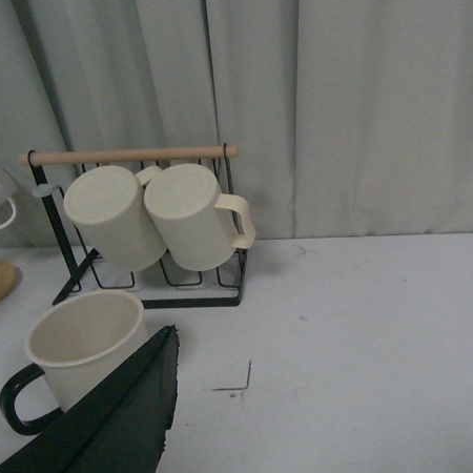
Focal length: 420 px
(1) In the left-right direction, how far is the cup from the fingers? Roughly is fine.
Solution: 22 centimeters left
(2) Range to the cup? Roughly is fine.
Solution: 39 centimeters
